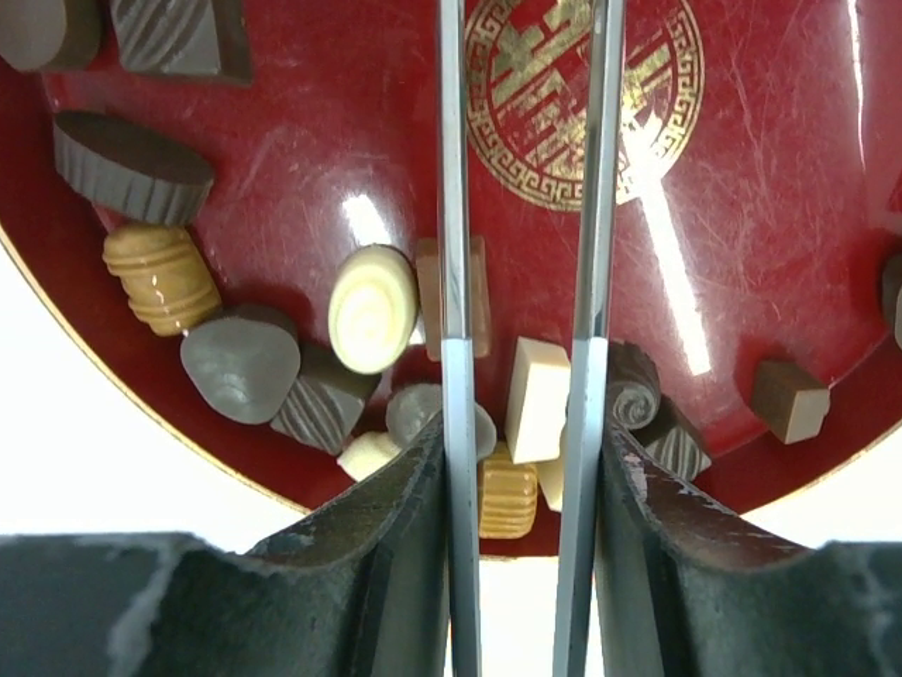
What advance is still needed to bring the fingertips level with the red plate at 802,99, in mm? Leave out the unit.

88

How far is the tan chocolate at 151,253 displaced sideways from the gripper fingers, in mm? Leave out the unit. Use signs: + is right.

-99

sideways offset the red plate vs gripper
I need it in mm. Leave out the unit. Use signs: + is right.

82

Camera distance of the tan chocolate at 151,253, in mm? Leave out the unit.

160

